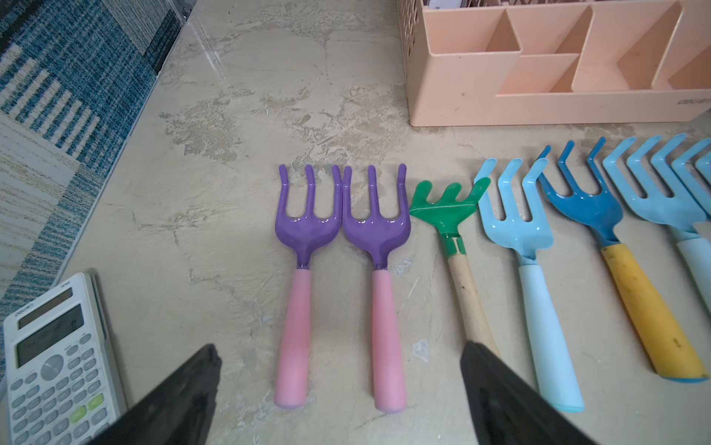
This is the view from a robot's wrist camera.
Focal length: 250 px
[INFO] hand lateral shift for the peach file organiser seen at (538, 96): 8.2in to the right
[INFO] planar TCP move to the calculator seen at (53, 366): 10.1in to the left, then 4.8in down
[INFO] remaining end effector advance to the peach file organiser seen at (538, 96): 9.1in
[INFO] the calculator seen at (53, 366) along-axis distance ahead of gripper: 3.0in
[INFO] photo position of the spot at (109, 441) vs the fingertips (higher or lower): lower
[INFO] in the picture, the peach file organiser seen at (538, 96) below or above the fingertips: above
